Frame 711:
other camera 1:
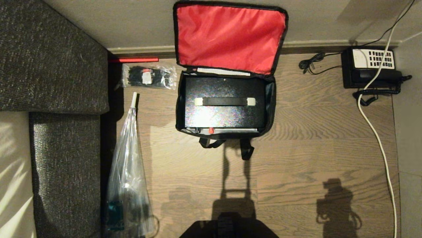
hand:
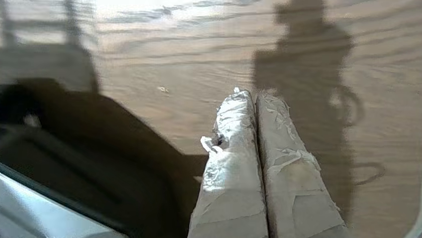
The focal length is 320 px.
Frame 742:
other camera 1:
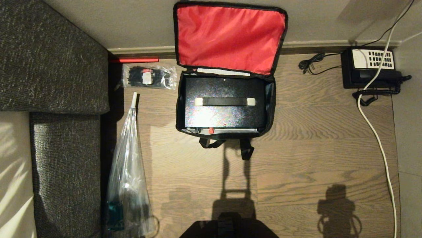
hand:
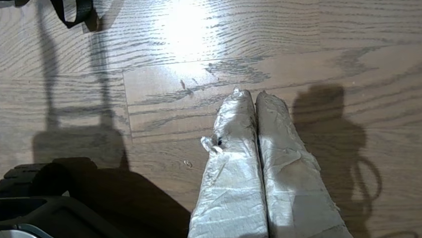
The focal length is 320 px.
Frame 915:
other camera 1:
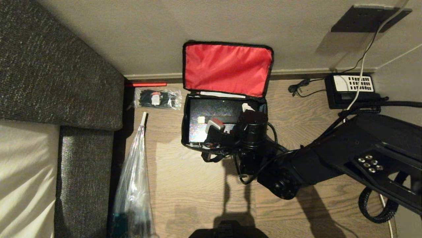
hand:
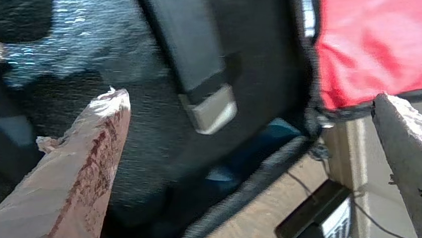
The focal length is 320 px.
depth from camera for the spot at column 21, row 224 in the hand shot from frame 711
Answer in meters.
0.330 metres.

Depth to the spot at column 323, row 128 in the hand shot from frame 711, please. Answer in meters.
0.557 metres.

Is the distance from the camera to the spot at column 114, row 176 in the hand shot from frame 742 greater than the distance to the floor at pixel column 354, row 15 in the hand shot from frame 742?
Yes.

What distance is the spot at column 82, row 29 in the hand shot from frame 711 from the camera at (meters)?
0.499 metres.

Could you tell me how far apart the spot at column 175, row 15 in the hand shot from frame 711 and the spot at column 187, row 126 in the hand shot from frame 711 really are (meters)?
0.184 metres.

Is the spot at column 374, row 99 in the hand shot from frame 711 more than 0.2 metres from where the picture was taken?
Yes.

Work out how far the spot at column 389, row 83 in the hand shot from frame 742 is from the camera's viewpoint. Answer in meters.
0.514 metres.

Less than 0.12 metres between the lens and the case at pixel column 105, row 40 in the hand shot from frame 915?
No.

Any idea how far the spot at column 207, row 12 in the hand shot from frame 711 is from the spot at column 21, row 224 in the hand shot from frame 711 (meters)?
0.357 metres.

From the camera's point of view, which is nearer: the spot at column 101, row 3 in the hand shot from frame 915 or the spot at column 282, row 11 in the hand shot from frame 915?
The spot at column 101, row 3 in the hand shot from frame 915.

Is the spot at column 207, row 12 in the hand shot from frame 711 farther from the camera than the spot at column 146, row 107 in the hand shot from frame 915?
Yes.

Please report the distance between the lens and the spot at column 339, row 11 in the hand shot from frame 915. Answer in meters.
0.223 metres.

